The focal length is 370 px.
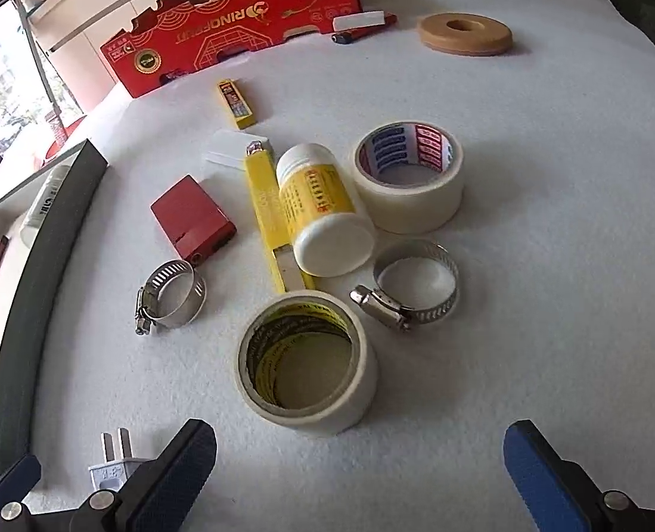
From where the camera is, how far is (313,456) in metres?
0.126

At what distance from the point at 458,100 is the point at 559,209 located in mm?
109

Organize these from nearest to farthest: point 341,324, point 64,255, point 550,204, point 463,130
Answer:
point 341,324, point 550,204, point 463,130, point 64,255

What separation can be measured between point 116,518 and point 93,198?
0.954 feet

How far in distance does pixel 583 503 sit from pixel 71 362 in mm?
254

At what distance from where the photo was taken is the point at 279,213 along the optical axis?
18.2 cm

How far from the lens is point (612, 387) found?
0.109 metres

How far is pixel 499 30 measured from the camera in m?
0.252

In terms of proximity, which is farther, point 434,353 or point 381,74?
point 381,74

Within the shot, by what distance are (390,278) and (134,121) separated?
339mm

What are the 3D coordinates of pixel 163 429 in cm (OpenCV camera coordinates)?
(-7.8, 7.3, 14.7)

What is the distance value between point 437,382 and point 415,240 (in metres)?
0.062

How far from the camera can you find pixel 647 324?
117 millimetres

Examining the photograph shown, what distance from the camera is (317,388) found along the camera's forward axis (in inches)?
5.53

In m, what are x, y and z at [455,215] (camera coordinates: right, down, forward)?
(0.061, -0.026, 0.171)

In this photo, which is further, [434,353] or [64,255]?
[64,255]

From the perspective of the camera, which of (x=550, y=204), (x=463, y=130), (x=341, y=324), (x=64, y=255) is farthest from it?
(x=64, y=255)

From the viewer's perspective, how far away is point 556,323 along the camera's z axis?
0.130 metres

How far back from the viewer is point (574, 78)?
22.2 centimetres

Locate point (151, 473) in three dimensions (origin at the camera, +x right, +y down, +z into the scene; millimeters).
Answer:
(-47, 51, 76)

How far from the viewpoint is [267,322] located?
13.1cm

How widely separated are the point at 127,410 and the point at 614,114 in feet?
1.189

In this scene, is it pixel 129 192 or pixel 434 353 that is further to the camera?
pixel 129 192
